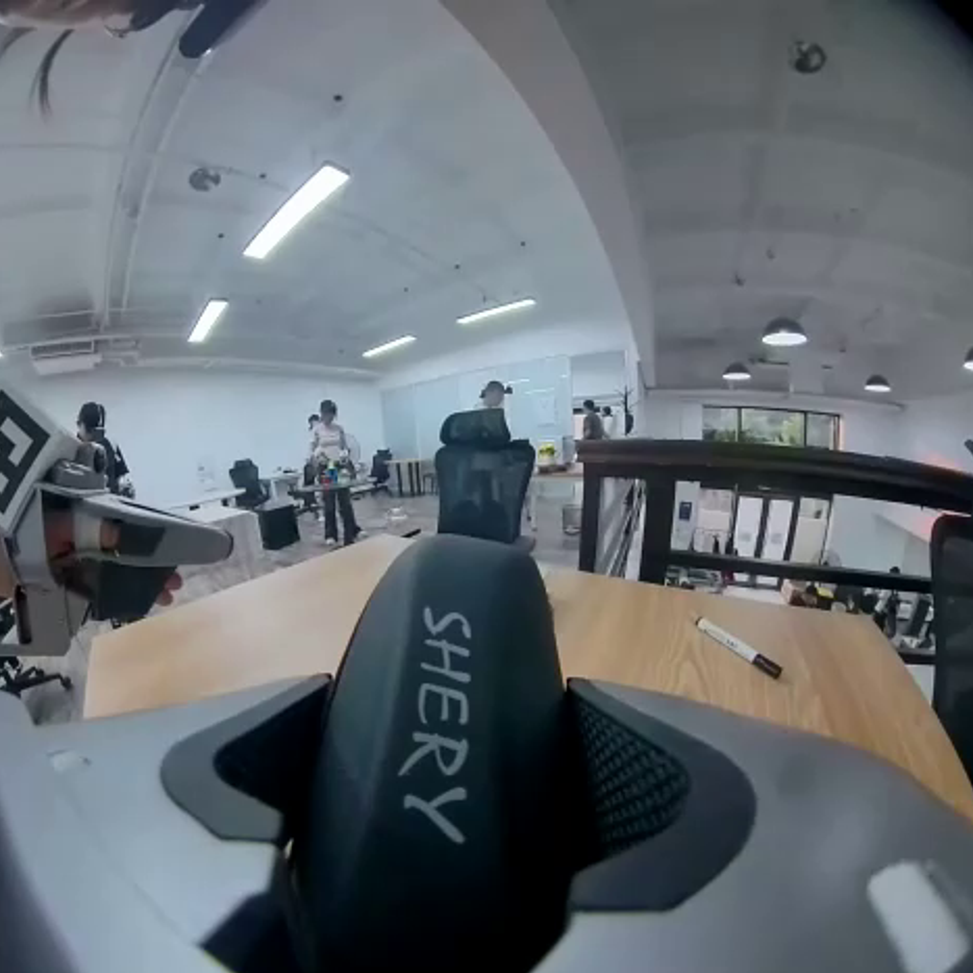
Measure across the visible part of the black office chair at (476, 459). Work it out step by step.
True size ~ 47.1 cm
Endpoints: (437, 453), (532, 468)
Apparent size = sqrt((532 - 437)**2 + (468 - 453)**2) = 96 px
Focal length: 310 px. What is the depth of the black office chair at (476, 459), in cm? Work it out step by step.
Depth = focal length * true size / apparent size = 310 * 47.1 / 96 = 152.1 cm
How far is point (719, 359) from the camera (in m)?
4.036
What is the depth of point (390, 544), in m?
0.882
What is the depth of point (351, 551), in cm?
84.8
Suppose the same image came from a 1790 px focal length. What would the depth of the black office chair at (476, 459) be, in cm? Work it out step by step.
Depth = focal length * true size / apparent size = 1790 * 47.1 / 96 = 878.2 cm
